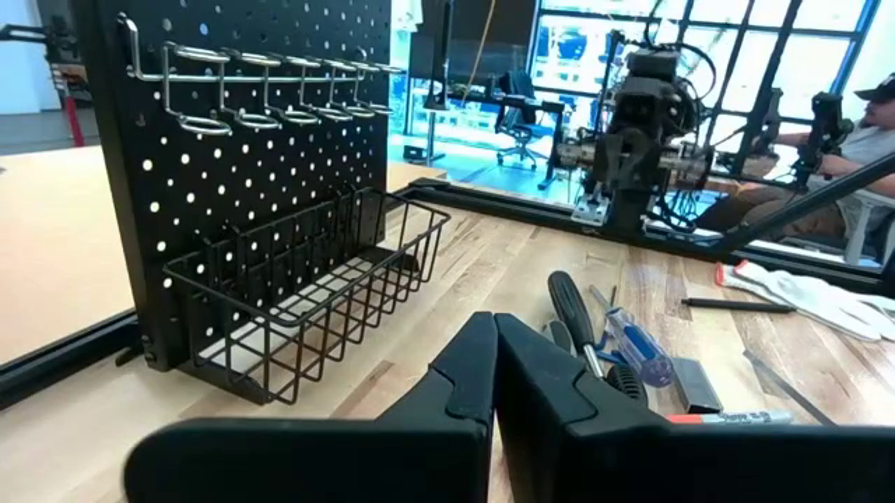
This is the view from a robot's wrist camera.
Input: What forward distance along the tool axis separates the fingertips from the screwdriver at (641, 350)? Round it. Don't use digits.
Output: Twenty-three centimetres
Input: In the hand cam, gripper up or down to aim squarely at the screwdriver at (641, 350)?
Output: Down
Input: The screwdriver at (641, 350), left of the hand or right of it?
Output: Right
